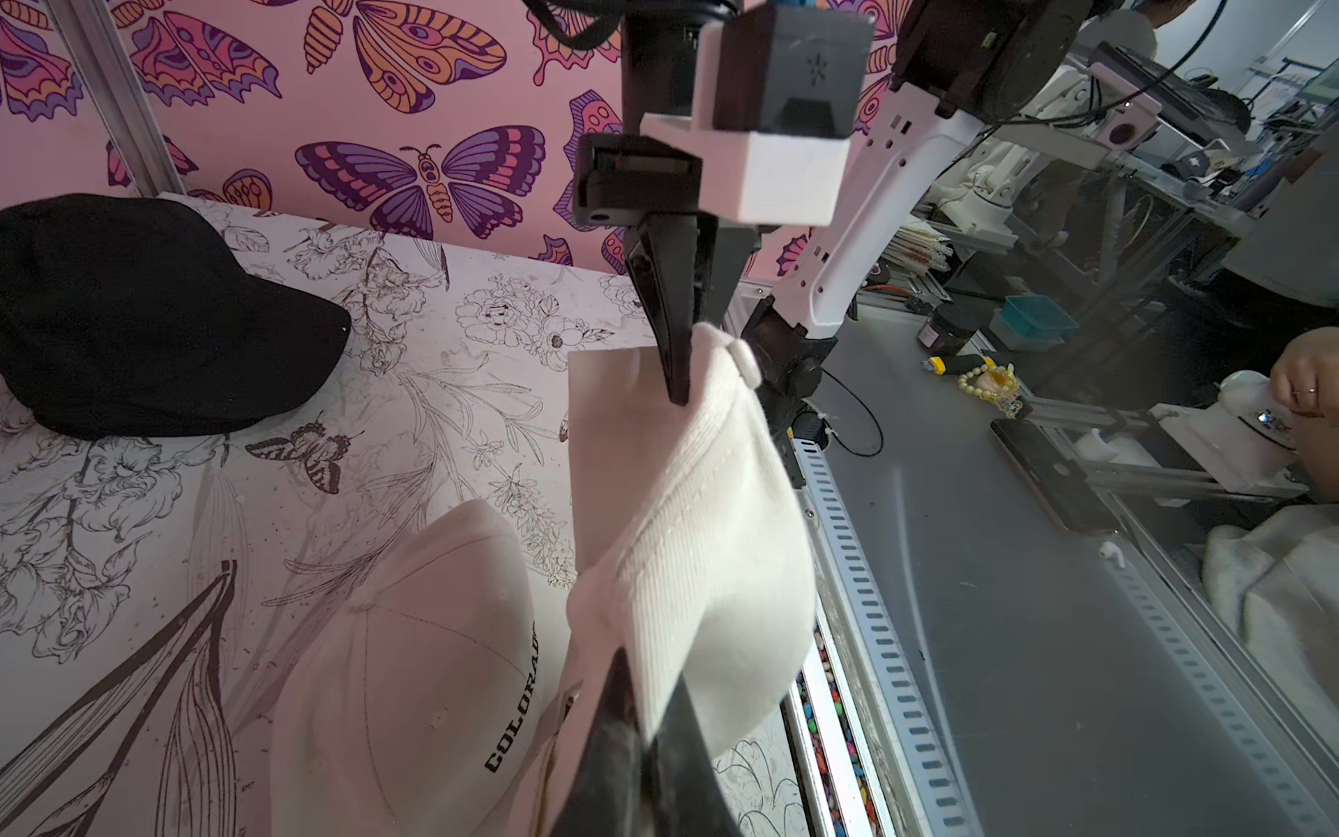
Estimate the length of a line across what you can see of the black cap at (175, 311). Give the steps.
Real span: about 18.4 cm
Endpoints: (175, 202), (175, 435)
Apparent span = 435 - 202 = 233 px
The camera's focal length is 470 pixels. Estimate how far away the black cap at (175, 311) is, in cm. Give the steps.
Depth = focal length * real span / apparent span = 470 * 18.4 / 233 = 37.1 cm
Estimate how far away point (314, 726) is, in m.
0.24
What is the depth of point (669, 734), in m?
0.07
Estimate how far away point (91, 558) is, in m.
0.33
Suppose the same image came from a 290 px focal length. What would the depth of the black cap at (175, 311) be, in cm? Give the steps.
Depth = focal length * real span / apparent span = 290 * 18.4 / 233 = 22.9 cm
